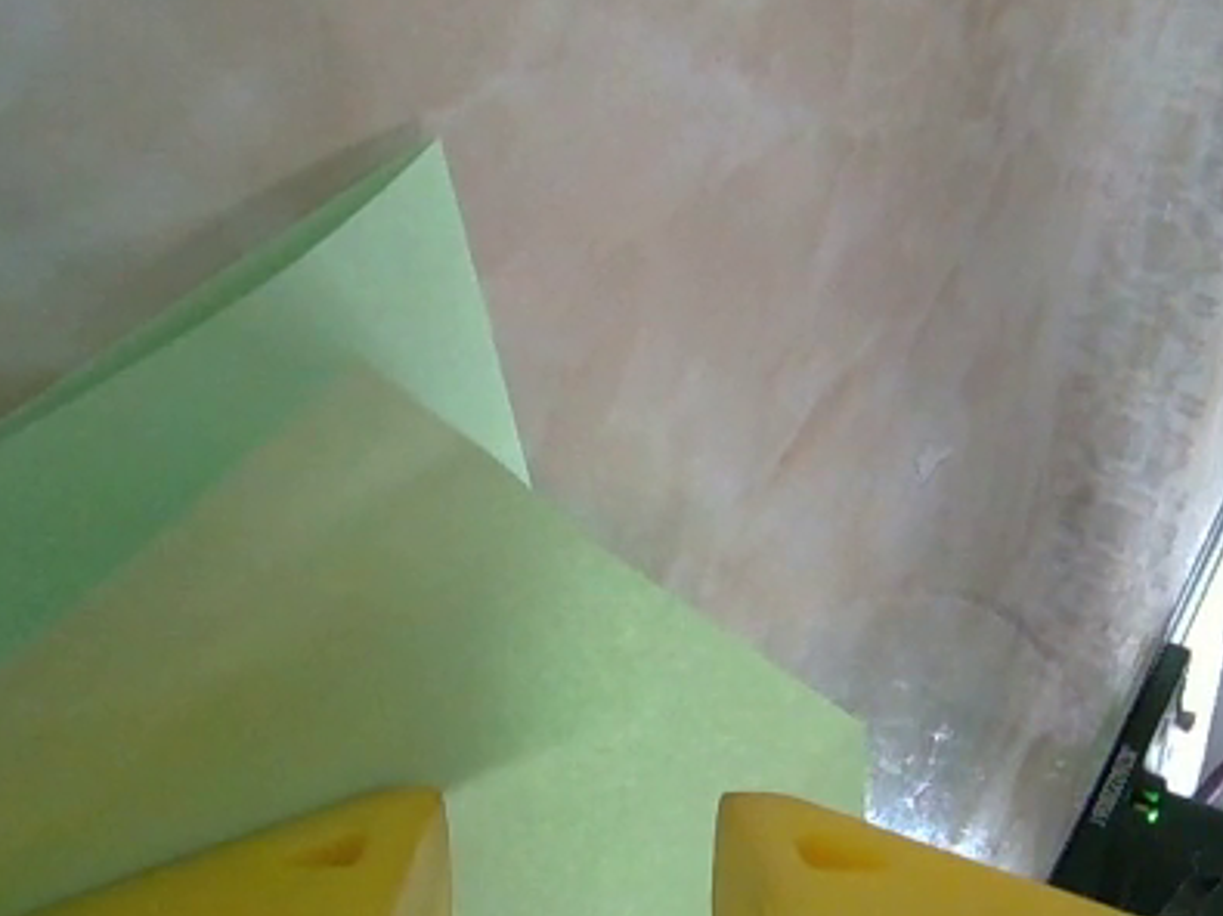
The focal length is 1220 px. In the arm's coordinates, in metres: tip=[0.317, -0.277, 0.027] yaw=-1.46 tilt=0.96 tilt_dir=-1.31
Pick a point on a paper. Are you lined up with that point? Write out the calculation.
Paper: pixel (249, 583)
Going straight down, the gripper lands at: (490, 808)
Offset right in the image ~ -0.019 m
Offset up in the image ~ 0.027 m
Image right, in the arm's axes = (cos(yaw), sin(yaw)) = (cos(-1.46), sin(-1.46)) = (0.111, -0.994)
Image up, in the arm's axes = (-sin(yaw), cos(yaw)) = (0.994, 0.111)
Move = offset right * image right + offset up * image up = -0.019 * (0.111, -0.994) + 0.027 * (0.994, 0.111) = (0.025, 0.022) m
Goal = tip + move = (0.317, -0.277) + (0.025, 0.022) = (0.342, -0.255) m
Length of the move = sqrt(0.025**2 + 0.022**2) = 0.033 m
Lined up (within 0.02 m)? 0.033 >= 0.02, so no
